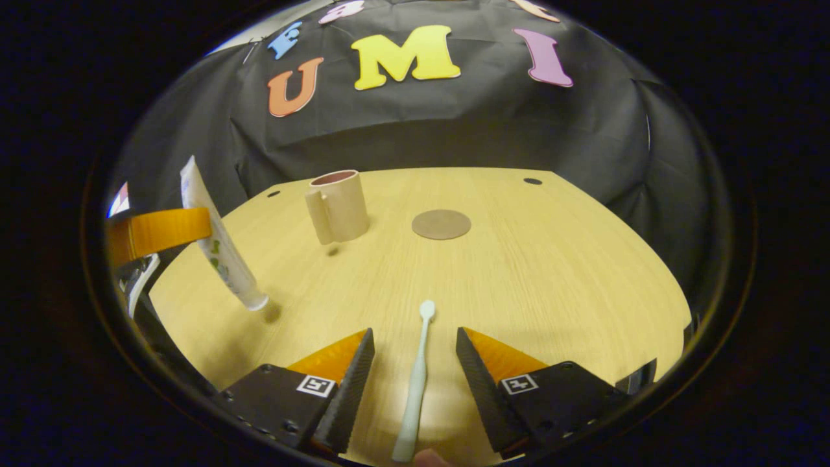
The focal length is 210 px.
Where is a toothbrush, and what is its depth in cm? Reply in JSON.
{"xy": [428, 315], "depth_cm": 18.1}
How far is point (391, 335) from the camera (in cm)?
17.5
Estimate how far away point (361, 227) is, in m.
0.33
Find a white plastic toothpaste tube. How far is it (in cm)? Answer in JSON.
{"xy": [249, 296], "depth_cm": 15.4}
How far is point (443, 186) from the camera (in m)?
0.51
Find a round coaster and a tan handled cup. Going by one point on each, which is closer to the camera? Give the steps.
Round coaster: at (442, 224), depth ≈ 34.3 cm
Tan handled cup: at (335, 202), depth ≈ 27.9 cm
Comparison: 27.9 < 34.3
Answer: tan handled cup
